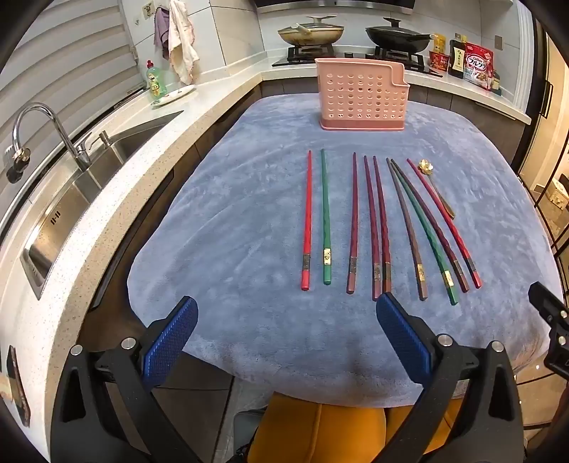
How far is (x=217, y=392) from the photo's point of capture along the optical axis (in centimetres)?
56.9

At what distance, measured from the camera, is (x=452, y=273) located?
0.640 feet

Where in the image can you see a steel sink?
[89,189]

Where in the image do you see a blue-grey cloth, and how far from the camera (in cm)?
(231, 231), 27.2 cm

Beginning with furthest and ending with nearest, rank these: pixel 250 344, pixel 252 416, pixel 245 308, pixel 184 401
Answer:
pixel 184 401, pixel 252 416, pixel 245 308, pixel 250 344

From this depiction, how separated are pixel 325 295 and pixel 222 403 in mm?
728

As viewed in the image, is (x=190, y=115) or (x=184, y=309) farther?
(x=190, y=115)

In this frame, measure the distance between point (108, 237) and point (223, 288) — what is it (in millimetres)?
197

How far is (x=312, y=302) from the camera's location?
0.205 metres

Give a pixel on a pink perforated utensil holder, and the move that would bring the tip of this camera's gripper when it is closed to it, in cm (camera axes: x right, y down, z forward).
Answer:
[361,93], offset (14.3, -29.3, 20.5)

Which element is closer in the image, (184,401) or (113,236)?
(113,236)

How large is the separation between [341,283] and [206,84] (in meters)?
0.915

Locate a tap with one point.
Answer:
[63,134]

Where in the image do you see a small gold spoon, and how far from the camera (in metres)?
(436,186), 0.278 metres

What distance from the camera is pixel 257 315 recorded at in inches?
8.01

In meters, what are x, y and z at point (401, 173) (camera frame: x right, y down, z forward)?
(0.182, -0.091, 0.300)

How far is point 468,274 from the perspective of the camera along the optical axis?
0.189m

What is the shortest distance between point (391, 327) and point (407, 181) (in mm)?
266

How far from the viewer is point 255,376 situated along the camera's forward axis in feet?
0.570

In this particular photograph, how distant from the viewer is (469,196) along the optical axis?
25.7 cm

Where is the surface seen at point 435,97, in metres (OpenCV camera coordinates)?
(0.609, -0.544, 0.605)

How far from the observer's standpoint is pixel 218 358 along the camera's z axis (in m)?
0.184
